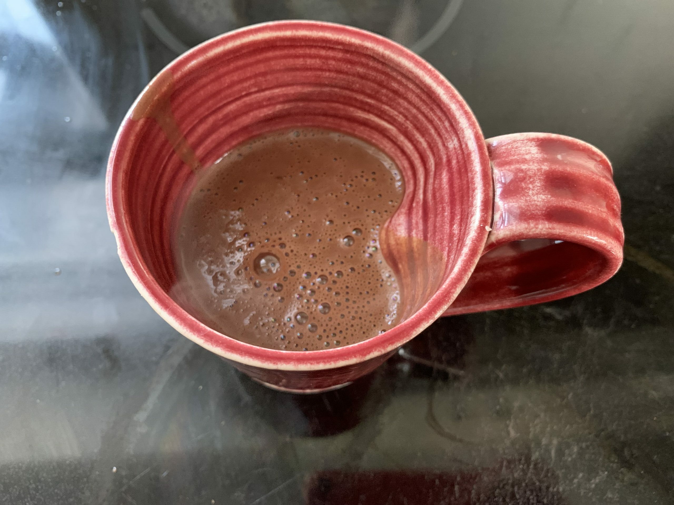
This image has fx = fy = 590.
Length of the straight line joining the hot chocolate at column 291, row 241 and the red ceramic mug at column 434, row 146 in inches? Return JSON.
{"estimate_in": 2.0}
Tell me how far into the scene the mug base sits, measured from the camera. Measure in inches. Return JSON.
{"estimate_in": 6.8}
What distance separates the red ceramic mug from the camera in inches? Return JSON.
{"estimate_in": 6.4}
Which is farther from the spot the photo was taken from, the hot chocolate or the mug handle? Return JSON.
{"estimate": "hot chocolate"}
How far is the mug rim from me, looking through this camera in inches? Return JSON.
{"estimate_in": 4.8}
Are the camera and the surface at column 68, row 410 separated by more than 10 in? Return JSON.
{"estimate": false}
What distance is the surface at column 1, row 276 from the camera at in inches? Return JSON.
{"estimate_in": 7.7}
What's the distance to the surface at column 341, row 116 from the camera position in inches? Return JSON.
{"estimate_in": 7.4}
